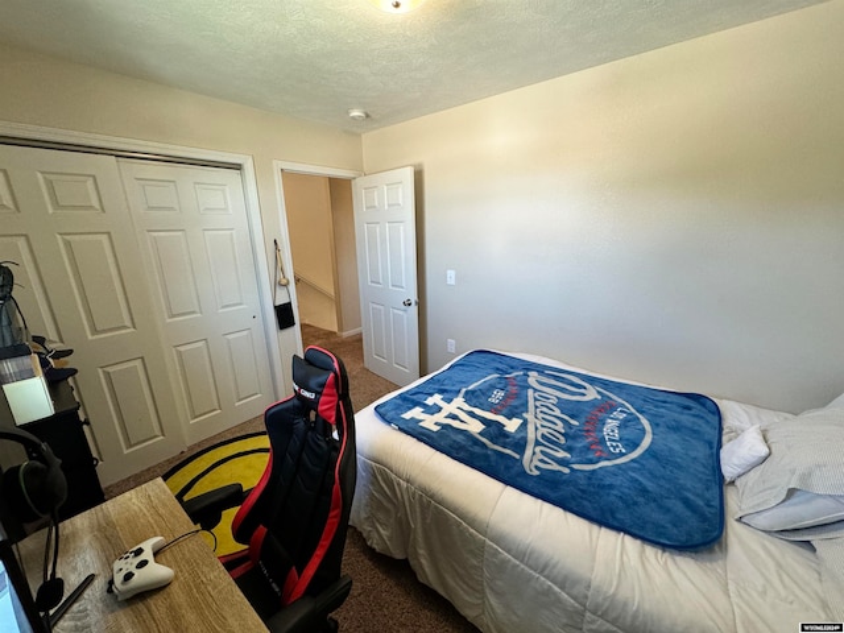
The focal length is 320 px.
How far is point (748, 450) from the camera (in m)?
1.17
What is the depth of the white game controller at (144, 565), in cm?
70.6
